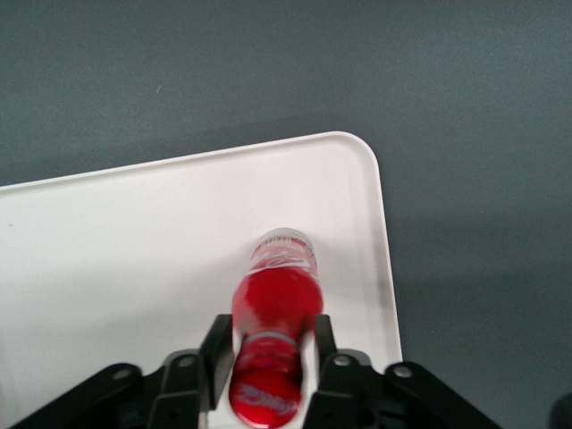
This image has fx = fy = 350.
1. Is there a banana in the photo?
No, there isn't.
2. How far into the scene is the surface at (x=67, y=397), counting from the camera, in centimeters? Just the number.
9.2
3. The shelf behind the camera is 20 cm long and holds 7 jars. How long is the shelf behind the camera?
The shelf behind the camera is 20 cm long.
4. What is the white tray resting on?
The white tray is resting on a dark grey surface.
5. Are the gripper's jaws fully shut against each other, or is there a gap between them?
There is a gap between the jaws, so the gripper isn't fully shut.
